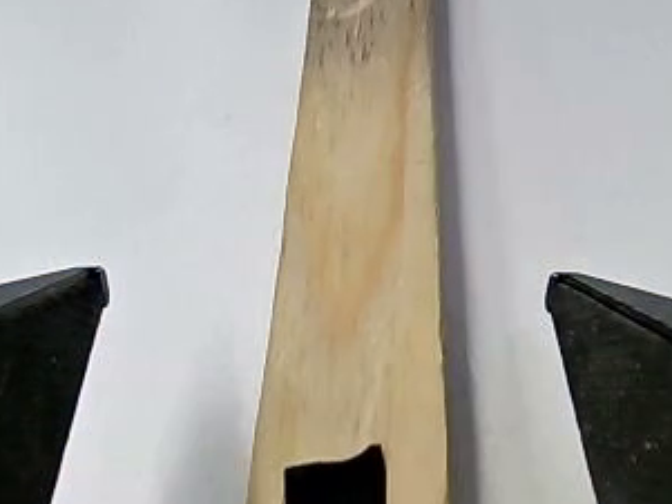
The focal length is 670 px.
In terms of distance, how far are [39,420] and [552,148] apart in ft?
0.337

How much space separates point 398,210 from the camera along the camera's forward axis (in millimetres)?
121

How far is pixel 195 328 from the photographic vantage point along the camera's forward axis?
12.9 centimetres

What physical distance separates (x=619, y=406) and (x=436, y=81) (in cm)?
9.2

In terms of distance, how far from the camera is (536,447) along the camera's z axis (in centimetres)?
10.3

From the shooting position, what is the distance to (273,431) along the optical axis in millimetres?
105

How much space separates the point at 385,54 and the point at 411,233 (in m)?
0.046

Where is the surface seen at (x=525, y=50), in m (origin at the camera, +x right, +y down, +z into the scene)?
(0.042, -0.045, 0.150)

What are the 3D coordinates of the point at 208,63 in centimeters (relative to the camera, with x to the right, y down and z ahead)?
(-3.2, -4.8, 17.1)

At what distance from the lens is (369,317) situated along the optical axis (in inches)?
4.38

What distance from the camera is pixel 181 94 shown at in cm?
16.6

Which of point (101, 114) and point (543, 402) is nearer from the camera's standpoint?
point (543, 402)

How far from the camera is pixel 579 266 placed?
11.9 centimetres

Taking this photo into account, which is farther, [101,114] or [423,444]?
[101,114]

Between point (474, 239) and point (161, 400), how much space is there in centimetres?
6.4

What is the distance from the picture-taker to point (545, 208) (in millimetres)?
127

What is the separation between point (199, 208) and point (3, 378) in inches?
2.96

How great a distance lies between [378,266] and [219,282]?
0.035 metres

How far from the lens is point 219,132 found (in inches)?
6.16

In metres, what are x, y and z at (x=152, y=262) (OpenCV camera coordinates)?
(-0.038, 0.002, 0.140)
